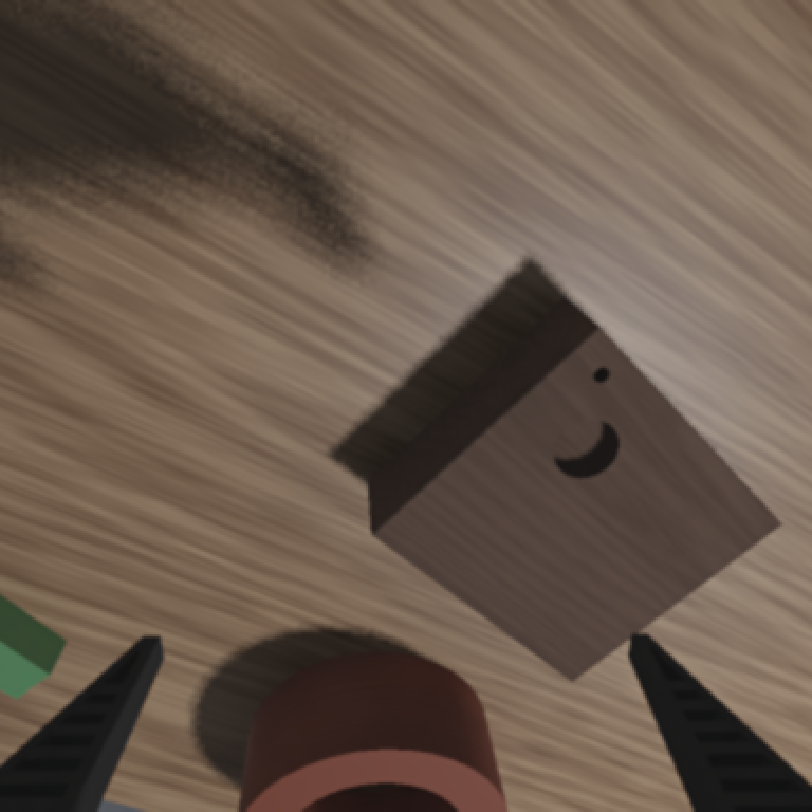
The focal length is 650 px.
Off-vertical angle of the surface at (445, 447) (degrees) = 0
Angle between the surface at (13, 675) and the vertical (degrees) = 90
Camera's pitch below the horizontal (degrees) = 64
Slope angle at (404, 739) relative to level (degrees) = 89
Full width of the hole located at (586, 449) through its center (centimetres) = 2
